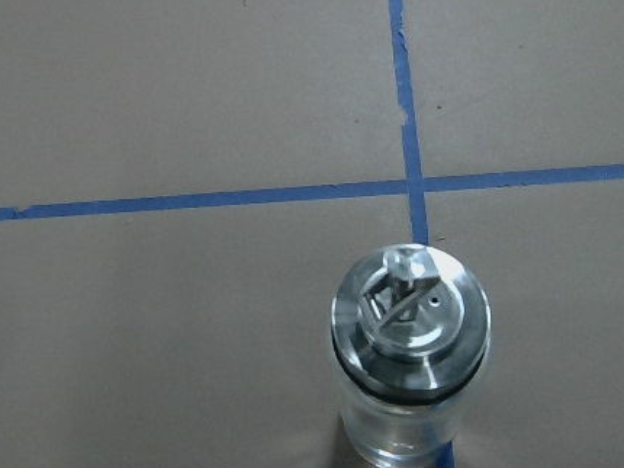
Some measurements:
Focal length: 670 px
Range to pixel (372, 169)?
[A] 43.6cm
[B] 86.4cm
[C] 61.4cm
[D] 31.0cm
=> A
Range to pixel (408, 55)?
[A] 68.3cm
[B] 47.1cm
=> B
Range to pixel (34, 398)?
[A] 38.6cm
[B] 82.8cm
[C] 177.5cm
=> A
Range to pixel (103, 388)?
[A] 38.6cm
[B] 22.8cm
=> A
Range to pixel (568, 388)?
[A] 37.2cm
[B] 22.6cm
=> A
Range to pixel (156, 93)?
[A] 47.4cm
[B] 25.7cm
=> A
